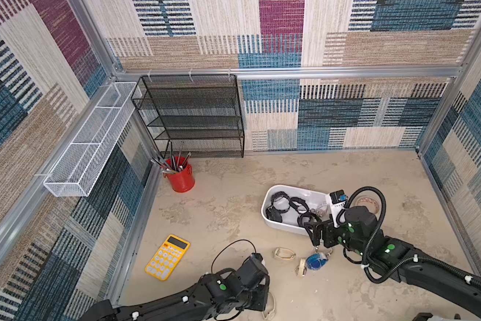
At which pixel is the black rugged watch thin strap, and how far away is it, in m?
(280, 201), 1.068 m
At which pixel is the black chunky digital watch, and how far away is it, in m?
(272, 214), 0.962 m
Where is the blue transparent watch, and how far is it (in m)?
(315, 261), 0.854 m
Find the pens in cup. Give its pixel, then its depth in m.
(171, 165), 1.068 m
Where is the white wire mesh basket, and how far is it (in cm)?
(91, 146), 78.0 cm
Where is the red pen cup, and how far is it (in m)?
(183, 181), 1.103 m
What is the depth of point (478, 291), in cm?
46.6
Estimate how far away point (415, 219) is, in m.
1.020
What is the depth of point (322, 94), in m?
1.060
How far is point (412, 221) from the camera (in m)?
1.016
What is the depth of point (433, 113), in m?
1.125
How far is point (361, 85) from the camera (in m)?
1.033
